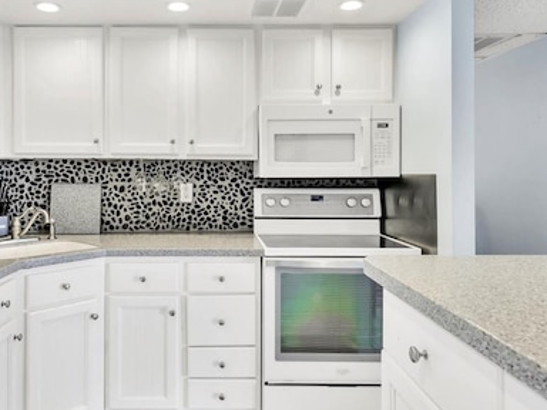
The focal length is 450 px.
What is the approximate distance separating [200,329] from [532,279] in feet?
5.08

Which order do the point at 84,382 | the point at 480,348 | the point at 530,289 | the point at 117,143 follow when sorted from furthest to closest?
1. the point at 117,143
2. the point at 84,382
3. the point at 530,289
4. the point at 480,348

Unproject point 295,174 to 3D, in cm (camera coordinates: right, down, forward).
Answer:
(12, -18, 263)

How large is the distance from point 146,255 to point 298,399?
3.36 ft

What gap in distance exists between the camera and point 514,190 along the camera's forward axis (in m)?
4.19

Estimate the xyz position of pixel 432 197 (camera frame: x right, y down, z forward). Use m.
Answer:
(0.76, -0.04, 2.31)

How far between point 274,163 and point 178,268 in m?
0.82

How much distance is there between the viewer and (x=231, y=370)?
2.30 metres

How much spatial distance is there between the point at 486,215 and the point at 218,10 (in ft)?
11.1

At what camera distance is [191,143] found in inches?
101

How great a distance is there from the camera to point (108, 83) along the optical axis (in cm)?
248

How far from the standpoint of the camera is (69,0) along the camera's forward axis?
82.7 inches

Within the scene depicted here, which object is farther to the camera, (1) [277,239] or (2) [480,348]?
(1) [277,239]

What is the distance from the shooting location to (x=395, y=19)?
102 inches

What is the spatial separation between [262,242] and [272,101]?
825 mm

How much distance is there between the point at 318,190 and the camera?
284 cm

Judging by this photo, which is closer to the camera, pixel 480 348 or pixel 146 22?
pixel 480 348

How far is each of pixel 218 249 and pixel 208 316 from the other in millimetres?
339

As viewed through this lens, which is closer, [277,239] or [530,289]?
[530,289]

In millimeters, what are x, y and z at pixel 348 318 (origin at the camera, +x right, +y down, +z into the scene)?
(353, 552, 2321)

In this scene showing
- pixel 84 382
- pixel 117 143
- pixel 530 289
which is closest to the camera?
pixel 530 289

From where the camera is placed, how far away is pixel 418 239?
8.06 ft

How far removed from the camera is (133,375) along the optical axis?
7.33ft
